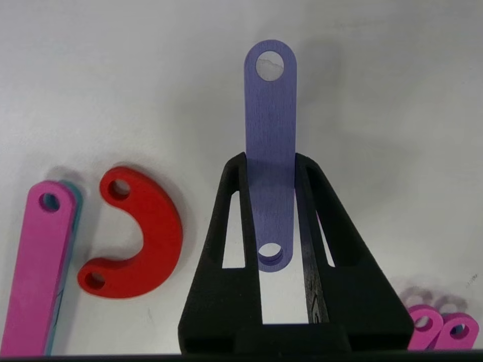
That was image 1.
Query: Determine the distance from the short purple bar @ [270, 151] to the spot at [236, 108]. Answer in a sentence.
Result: distance from the short purple bar @ [270, 151] to the spot at [236, 108] is roughly 0.033 meters
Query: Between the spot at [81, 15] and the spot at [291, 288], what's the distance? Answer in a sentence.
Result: The direct distance between the spot at [81, 15] and the spot at [291, 288] works out to 0.159 meters.
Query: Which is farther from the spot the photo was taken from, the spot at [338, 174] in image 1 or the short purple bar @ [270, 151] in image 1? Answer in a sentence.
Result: Out of the spot at [338, 174] in image 1 and the short purple bar @ [270, 151] in image 1, the one further from the camera is the spot at [338, 174] in image 1.
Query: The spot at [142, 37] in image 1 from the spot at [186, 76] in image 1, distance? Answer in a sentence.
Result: The spot at [142, 37] in image 1 and the spot at [186, 76] in image 1 are 0.024 meters apart.
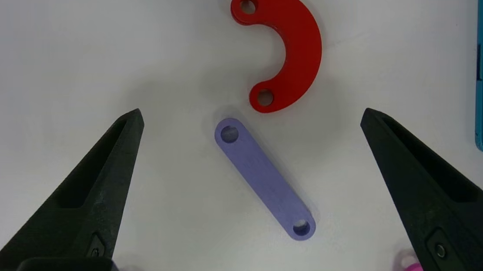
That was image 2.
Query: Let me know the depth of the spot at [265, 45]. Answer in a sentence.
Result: The distance from the camera to the spot at [265, 45] comes out to 0.161 meters.
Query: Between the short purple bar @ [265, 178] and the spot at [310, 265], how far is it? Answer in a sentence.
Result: A straight line from the spot at [310, 265] to the short purple bar @ [265, 178] would be 0.067 meters long.
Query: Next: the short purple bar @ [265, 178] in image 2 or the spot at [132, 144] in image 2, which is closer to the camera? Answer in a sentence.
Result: The nearer to the camera, of the short purple bar @ [265, 178] in image 2 and the spot at [132, 144] in image 2, is the spot at [132, 144] in image 2.
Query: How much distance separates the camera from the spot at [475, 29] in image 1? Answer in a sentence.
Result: The spot at [475, 29] in image 1 is at a depth of 0.134 meters.
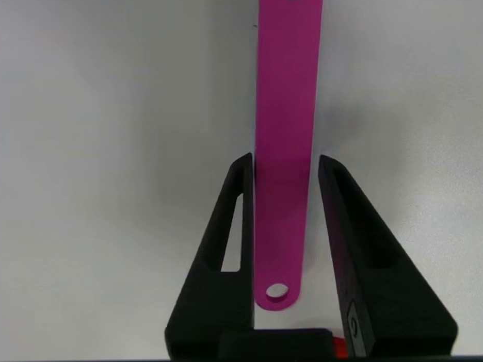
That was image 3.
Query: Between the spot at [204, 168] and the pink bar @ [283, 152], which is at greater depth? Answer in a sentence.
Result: From the camera's viewpoint, the farther of the spot at [204, 168] and the pink bar @ [283, 152] is the spot at [204, 168].
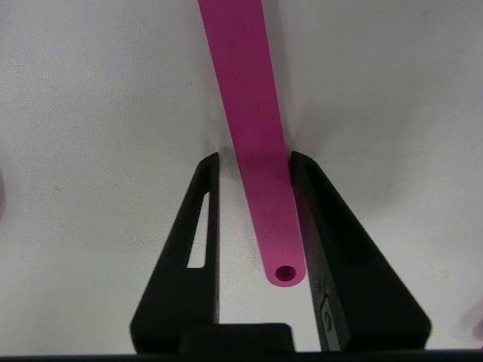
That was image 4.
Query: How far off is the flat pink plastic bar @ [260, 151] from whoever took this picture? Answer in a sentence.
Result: The flat pink plastic bar @ [260, 151] appears at a camera distance of 0.112 meters.
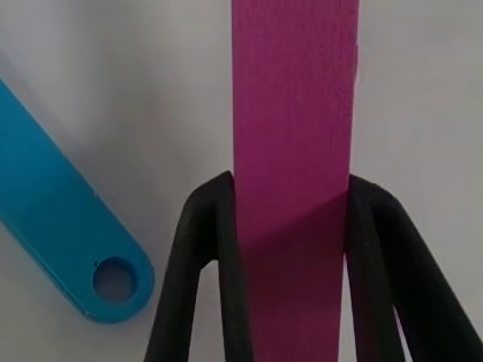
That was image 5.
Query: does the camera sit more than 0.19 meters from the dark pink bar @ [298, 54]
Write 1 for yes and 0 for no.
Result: 0
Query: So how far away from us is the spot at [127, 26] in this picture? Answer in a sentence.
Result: Relative to the camera, the spot at [127, 26] sits at a depth of 0.175 meters.
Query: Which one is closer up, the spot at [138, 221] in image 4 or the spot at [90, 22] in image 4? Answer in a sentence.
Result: Between the spot at [138, 221] in image 4 and the spot at [90, 22] in image 4, the one that comes first in depth is the spot at [90, 22] in image 4.
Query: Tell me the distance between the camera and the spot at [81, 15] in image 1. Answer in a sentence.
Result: The distance from the camera to the spot at [81, 15] in image 1 comes out to 0.135 meters.
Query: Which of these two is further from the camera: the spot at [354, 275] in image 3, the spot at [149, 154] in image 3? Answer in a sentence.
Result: As for the spot at [354, 275] in image 3 and the spot at [149, 154] in image 3, the farther away is the spot at [149, 154] in image 3.
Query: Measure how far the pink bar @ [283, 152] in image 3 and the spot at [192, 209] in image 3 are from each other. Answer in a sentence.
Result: A straight line from the pink bar @ [283, 152] in image 3 to the spot at [192, 209] in image 3 would be 0.058 meters long.
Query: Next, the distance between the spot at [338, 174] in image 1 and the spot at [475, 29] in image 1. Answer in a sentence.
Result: Measured point to point, the spot at [338, 174] in image 1 and the spot at [475, 29] in image 1 are 0.083 meters apart.
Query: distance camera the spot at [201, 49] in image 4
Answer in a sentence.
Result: The spot at [201, 49] in image 4 lies at roughly 0.107 meters from the camera.
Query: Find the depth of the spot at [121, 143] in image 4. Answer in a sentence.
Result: In camera coordinates, the spot at [121, 143] in image 4 has a depth of 0.123 meters.
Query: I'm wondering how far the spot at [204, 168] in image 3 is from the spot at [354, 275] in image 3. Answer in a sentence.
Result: In the real scene, the spot at [354, 275] in image 3 and the spot at [204, 168] in image 3 are separated by 0.085 meters, point to point.
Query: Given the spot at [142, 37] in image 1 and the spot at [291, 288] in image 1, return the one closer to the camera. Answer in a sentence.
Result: Of the spot at [142, 37] in image 1 and the spot at [291, 288] in image 1, the camera is closer to the spot at [142, 37] in image 1.
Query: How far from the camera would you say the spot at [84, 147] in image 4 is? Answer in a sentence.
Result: The z-distance from the camera to the spot at [84, 147] in image 4 is 0.123 meters.
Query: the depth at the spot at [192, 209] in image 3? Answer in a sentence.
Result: From the lens, the spot at [192, 209] in image 3 is about 0.153 meters away.
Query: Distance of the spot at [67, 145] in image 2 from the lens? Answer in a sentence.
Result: Measured from the camera, the spot at [67, 145] in image 2 is 0.165 meters away.
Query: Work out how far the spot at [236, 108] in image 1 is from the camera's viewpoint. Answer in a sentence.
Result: Along the camera's viewing axis, the spot at [236, 108] in image 1 is 0.144 meters out.
